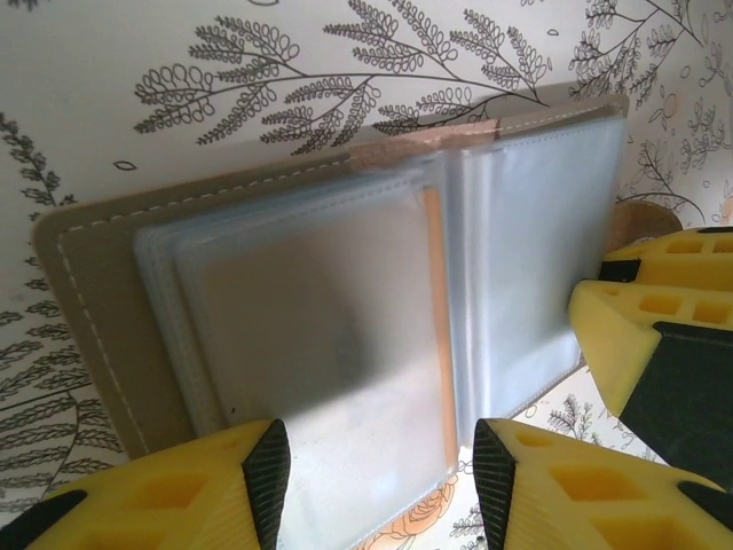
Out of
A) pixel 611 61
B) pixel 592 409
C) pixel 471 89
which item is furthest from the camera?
pixel 592 409

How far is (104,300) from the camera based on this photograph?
0.255ft

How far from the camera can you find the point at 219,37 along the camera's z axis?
0.08m

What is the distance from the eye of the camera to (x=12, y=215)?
0.07m

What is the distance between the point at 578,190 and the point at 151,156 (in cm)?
12.0

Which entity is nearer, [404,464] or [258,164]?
[258,164]

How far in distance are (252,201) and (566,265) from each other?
0.351 ft

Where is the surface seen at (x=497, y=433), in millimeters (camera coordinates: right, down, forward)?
(23, 28, 79)

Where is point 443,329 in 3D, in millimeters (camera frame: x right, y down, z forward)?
(20, 15, 121)

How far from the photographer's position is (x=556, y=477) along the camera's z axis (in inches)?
2.66

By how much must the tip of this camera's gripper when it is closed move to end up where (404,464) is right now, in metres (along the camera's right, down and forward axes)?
(0.008, 0.019, 0.032)

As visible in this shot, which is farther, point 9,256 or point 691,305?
point 691,305

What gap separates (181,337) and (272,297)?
1.8cm

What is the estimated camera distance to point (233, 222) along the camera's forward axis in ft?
0.27

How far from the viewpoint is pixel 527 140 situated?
0.12m

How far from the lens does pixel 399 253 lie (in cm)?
10.5

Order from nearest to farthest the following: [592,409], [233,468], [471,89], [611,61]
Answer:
[233,468], [471,89], [611,61], [592,409]

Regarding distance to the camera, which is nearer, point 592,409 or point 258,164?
point 258,164

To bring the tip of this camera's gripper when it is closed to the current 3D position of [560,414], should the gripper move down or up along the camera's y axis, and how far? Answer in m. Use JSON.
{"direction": "down", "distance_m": 0.024}

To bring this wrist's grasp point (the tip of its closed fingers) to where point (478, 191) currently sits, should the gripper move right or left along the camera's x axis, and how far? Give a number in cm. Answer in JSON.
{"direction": "right", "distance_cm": 2.6}

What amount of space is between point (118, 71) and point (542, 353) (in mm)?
144

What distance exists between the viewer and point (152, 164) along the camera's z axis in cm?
7.9

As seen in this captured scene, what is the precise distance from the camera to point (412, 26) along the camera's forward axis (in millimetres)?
100

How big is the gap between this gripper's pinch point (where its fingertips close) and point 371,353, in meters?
0.02

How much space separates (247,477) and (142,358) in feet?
0.10

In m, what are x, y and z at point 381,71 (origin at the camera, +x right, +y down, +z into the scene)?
(0.003, -0.045, 0.099)

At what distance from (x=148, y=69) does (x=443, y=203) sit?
0.07 metres
